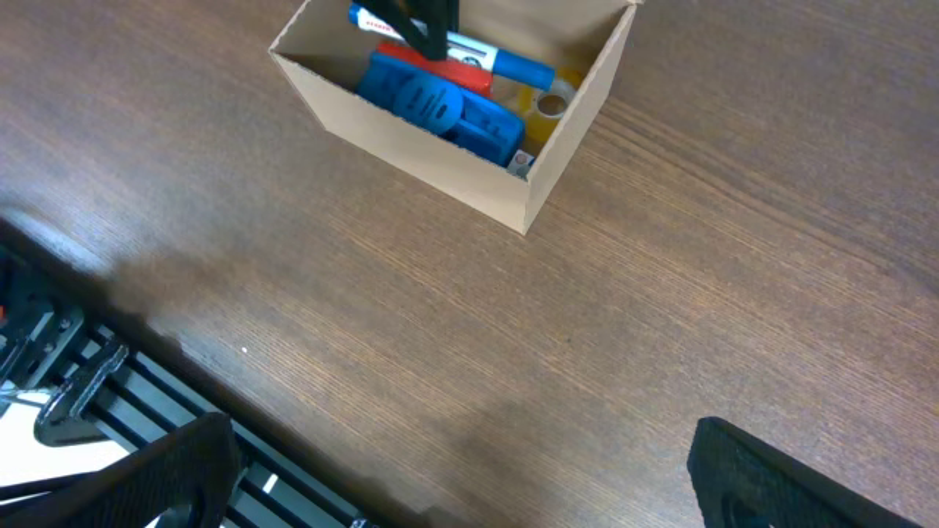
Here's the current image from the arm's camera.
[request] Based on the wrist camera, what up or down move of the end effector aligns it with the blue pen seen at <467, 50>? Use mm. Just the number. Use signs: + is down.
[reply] -68
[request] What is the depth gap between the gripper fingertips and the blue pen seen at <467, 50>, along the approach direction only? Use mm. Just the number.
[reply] 253
